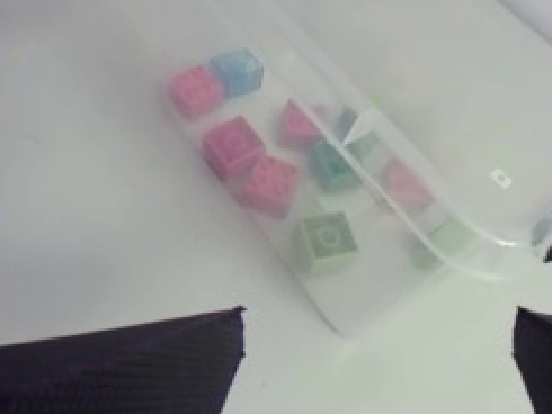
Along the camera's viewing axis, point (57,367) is 6.0 cm out.
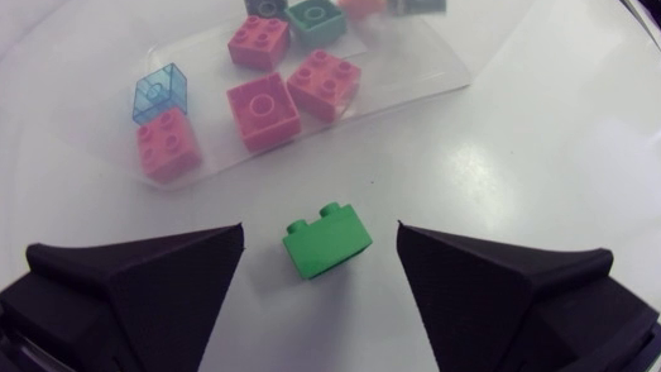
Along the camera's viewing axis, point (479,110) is 17.2 cm out.
